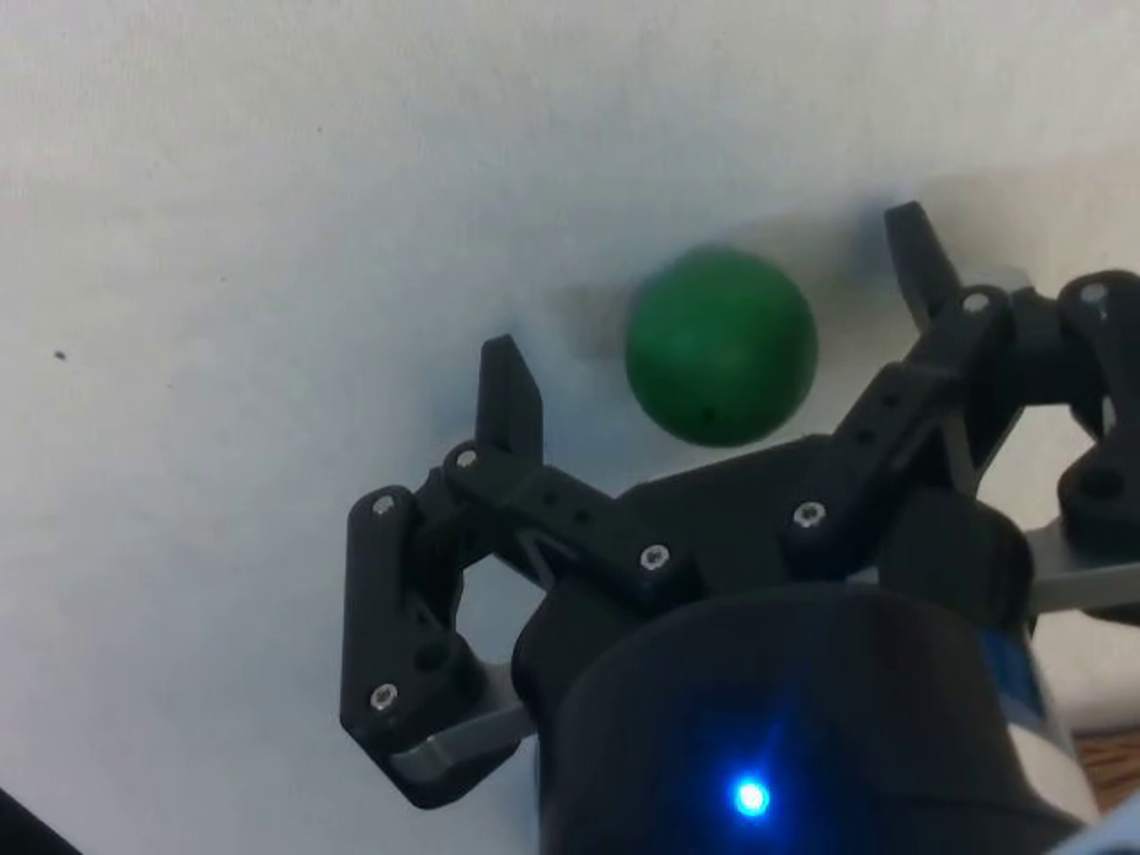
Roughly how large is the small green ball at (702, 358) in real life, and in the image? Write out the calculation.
True size: about 4.2 cm
Edge pixels: (640, 402), (802, 291)
Apparent size = sqrt((802 - 640)^2 + (402 - 291)^2) = 196 px
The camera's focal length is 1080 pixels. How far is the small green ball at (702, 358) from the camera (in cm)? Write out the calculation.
Distance from the camera = focal length * true size / apparent size = 1080 * 4.2 / 196 = 23.1 cm
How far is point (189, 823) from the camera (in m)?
0.450
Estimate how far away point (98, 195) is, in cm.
25.7
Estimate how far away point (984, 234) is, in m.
0.244
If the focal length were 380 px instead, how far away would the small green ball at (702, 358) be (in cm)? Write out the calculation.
Distance from the camera = focal length * true size / apparent size = 380 * 4.2 / 196 = 8.1 cm
